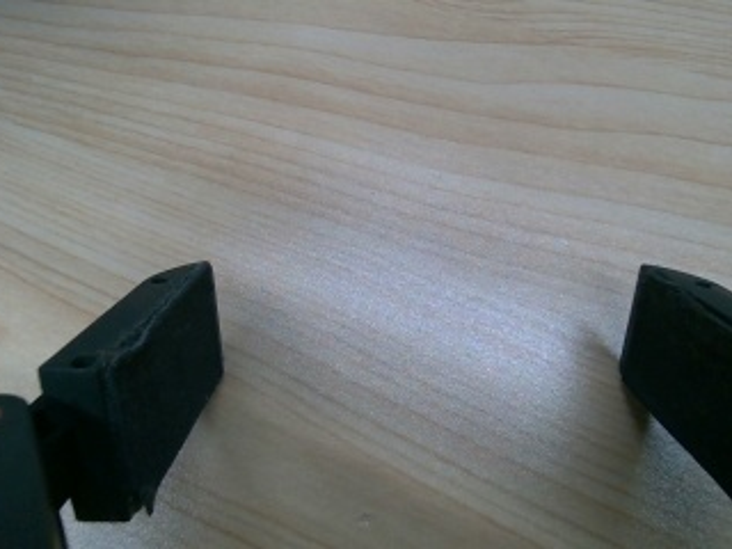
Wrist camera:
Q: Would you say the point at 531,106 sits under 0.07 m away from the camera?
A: No.
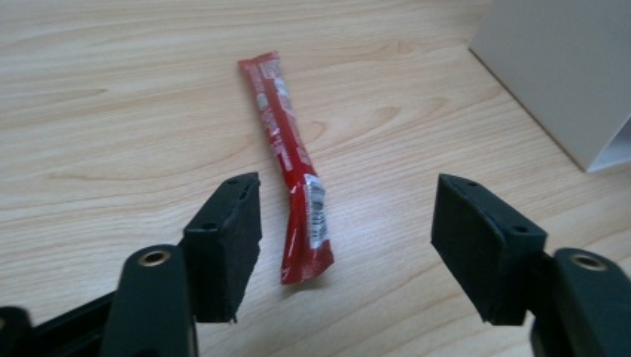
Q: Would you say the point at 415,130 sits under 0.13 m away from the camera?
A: No.
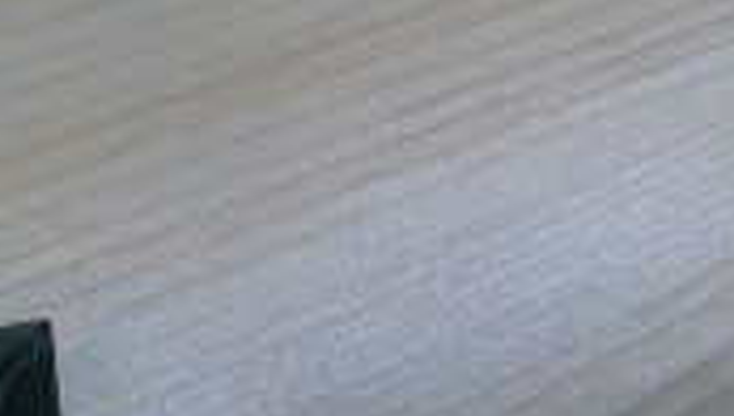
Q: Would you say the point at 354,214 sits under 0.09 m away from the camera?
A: No.
